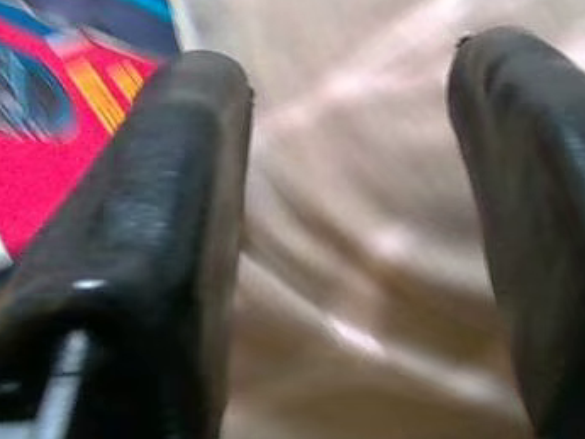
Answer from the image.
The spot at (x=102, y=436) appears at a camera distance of 7.1cm.
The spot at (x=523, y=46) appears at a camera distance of 9.3cm.
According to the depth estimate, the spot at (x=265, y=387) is 15.7cm from the camera.
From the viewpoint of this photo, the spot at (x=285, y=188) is 15.0cm away.
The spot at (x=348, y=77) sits 15.1cm from the camera.
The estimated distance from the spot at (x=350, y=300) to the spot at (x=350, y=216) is 1.9cm.
